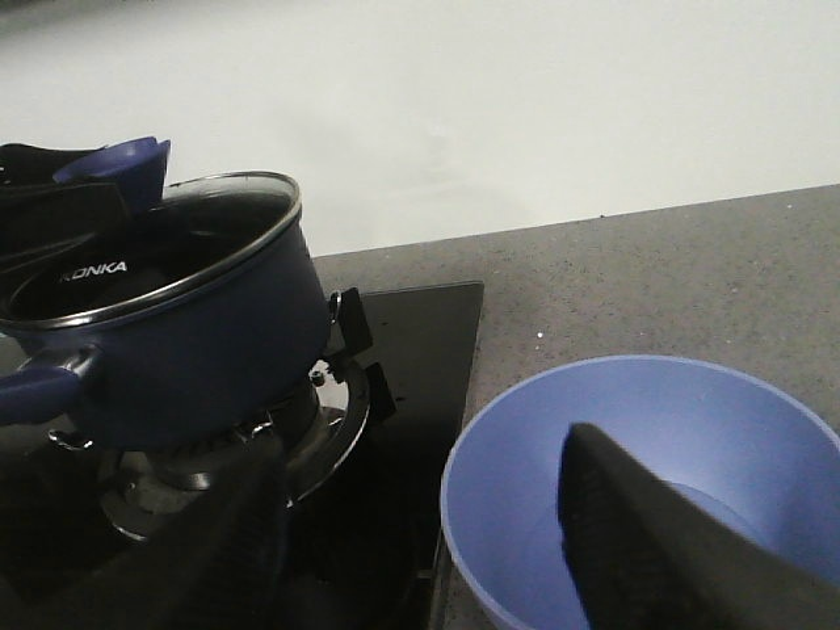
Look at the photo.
<question>Moving the pot located at 181,320 toward the blue bowl located at 715,432: is that a move to the left or to the right in this view?</question>
<answer>right</answer>
<question>The pot located at 181,320 doesn't move. Which direction in the frame, up or down, does the blue bowl located at 715,432 have to travel to reach it?</question>
<answer>up</answer>
<question>So if the arm pushes the gripper 10 inches forward, do the fingertips end up past the blue bowl located at 715,432 or not?</question>
<answer>Yes.</answer>
